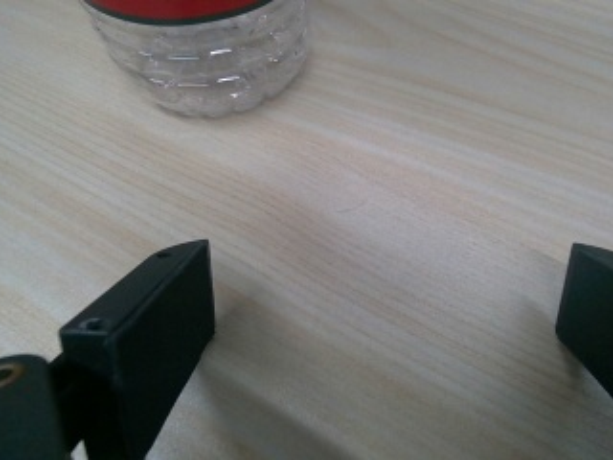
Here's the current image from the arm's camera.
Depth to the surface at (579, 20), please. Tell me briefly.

14.8 cm from the camera.

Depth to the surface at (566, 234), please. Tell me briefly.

10.8 cm from the camera.

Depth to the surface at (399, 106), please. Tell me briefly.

13.4 cm from the camera.

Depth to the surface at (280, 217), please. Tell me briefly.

11.7 cm from the camera.

